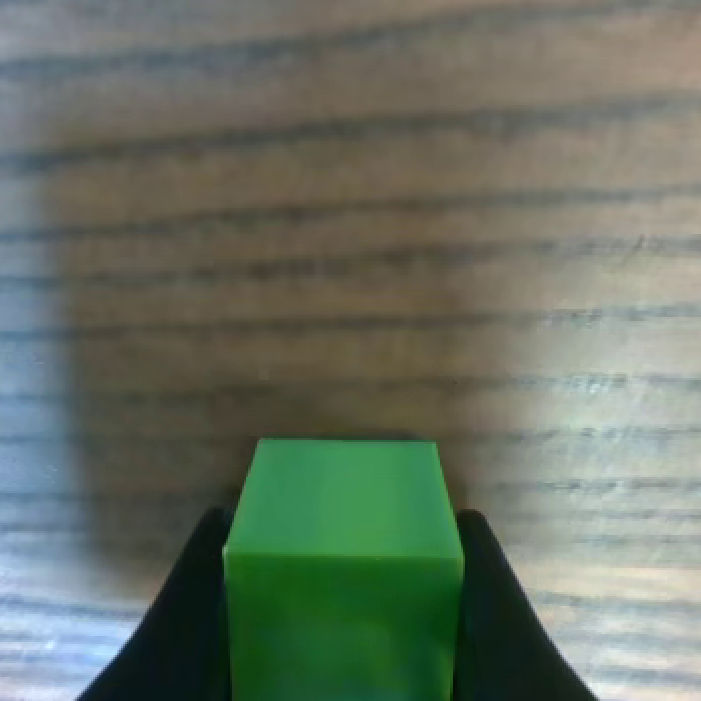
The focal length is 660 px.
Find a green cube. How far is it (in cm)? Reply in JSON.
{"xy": [346, 560], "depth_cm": 7.2}
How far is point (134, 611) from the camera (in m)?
0.107
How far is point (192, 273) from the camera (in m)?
0.088
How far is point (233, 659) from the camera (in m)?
0.076
